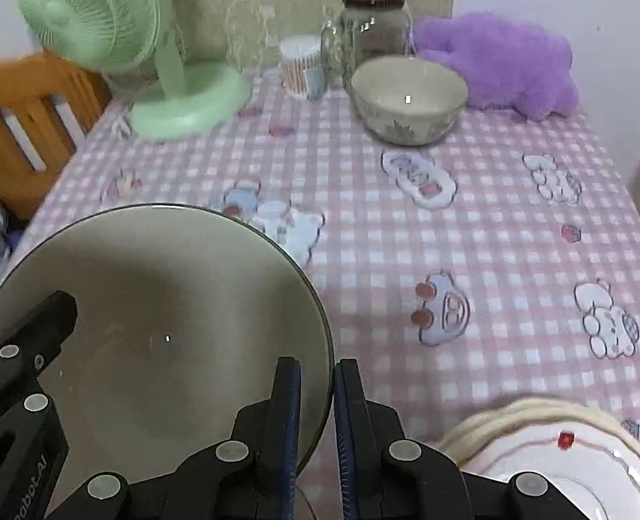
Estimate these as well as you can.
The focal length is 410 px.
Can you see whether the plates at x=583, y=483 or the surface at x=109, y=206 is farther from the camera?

The surface at x=109, y=206, by depth.

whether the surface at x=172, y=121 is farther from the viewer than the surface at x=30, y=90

no

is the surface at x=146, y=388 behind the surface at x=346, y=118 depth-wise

no

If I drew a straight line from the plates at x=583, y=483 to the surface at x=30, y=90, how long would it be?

91.9 cm or so.

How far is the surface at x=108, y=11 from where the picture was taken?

About 29.5 cm.

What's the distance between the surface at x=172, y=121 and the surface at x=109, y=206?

Estimated: 13.7 cm.

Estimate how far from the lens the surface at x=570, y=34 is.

45.0 cm or so.

